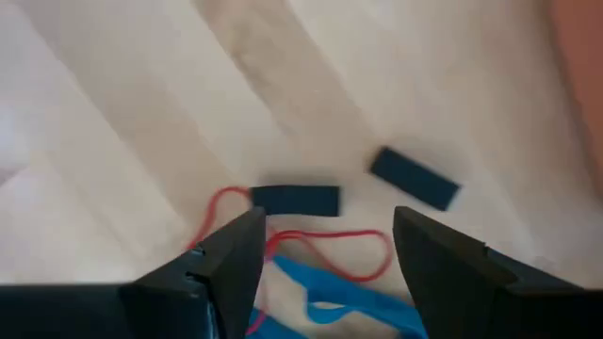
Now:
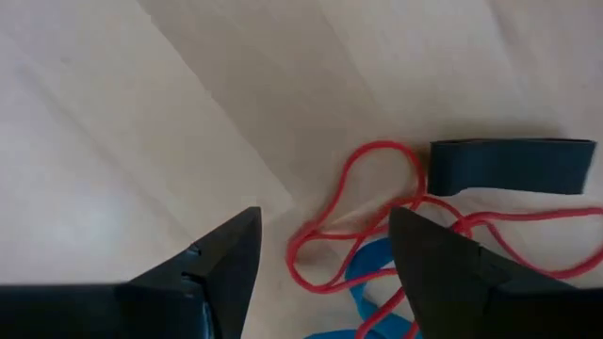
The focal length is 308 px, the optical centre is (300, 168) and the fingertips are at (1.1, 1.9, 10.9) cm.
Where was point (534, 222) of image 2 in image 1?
[334, 239]
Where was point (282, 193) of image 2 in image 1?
[177, 218]
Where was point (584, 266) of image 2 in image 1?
[376, 272]
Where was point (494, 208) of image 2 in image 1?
[299, 228]
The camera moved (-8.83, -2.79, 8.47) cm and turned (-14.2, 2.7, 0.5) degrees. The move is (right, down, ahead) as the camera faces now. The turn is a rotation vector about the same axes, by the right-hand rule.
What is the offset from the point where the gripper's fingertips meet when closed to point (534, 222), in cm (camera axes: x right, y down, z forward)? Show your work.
Same point in image 1: (334, 239)
Lens distortion: small
Without the rotation = (334, 239) rotated by (14.2, -2.7, -0.5) degrees = (319, 161)
Shift in x = 319 − 534 = -215 px
Pixels from centre = 319 − 300 = 19 px
Depth = (focal length × move right − pixels from centre × move ahead) / shift = (308 × (-8.83) − 19 × 8.47) / (-215) = (-2719.64 − 160.93) / (-215) = -2880.57 / (-215) = 13.4 cm
Right of the camera = (x − centre x) × depth / focal length = (534 − 300) × 13.4 / 308 = 10.2 cm
Down from the camera = (y − centre y) × depth / focal length = (222 − 168) × 13.4 / 308 = 2.3 cm
Offset = (right, down, depth) − fingertips = (10.2, 2.3, 13.4) − (1.1, 1.9, 10.9) = (9.1, 0.4, 2.5) cm
Between the fingers? no
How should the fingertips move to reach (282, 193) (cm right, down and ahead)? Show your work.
Same point in image 1: (177, 218)
Lens distortion: small
Without the rotation = (177, 218) rotated by (14.2, -2.7, -0.5) degrees = (161, 143)
Shift in x = 161 − 282 = -121 px
Pixels from centre = 161 − 300 = -139 px
Depth = (focal length × move right − pixels from centre × move ahead) / shift = (308 × (-8.83) − (-139) × 8.47) / (-121) = (-2719.64 − (-1177.33)) / (-121) = -1542.31 / (-121) = 12.7 cm
Right of the camera = (x − centre x) × depth / focal length = (282 − 300) × 12.7 / 308 = -0.7 cm
Down from the camera = (y − centre y) × depth / focal length = (193 − 168) × 12.7 / 308 = 1.0 cm
Offset = (right, down, depth) − fingertips = (-0.7, 1.0, 12.7) − (1.1, 1.9, 10.9) = (-1.8, -0.9, 1.8) cm
Between the fingers? no
